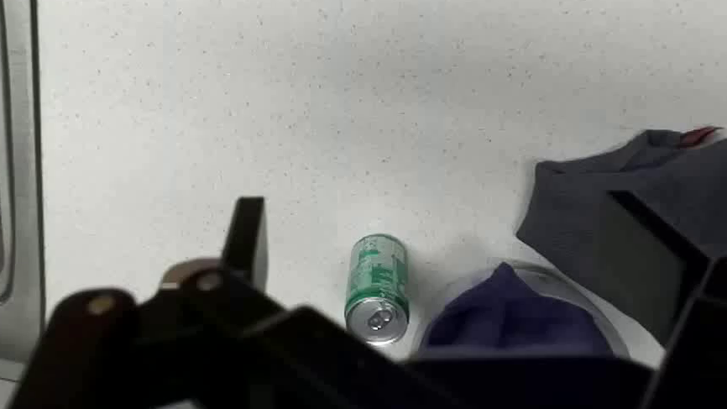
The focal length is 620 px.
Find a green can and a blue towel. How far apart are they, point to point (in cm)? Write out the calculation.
Green can: pixel (375, 306), depth ≈ 52.7 cm
Blue towel: pixel (499, 318), depth ≈ 55.9 cm
Gap across the image ≈ 11.6 cm
Depth gap = 55.9 - 52.7 = 3.2 cm
Total distance = sqrt(gap across the image^2 + depth gap^2) = sqrt(11.6^2 + 3.2^2) = 12.0 cm
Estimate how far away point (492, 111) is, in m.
0.542
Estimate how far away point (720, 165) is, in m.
0.521
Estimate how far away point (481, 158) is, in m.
0.561
